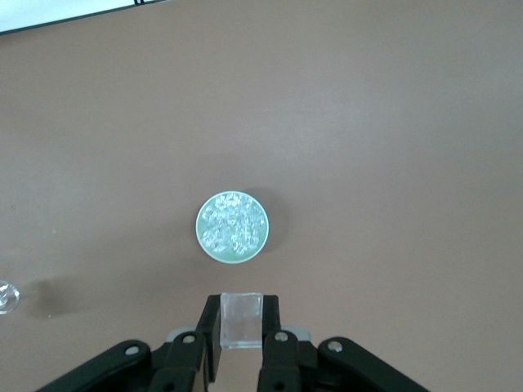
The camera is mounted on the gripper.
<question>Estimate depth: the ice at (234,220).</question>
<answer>60.0 centimetres</answer>
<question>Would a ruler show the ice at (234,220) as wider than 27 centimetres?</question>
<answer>nope</answer>
